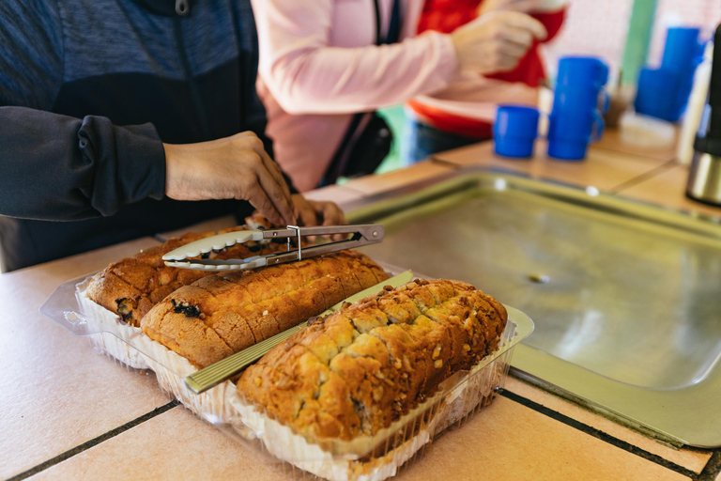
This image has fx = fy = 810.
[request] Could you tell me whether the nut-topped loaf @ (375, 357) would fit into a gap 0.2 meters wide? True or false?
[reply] True
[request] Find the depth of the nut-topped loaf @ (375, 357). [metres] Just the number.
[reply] 0.648
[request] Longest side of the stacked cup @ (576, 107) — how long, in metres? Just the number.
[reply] 0.157
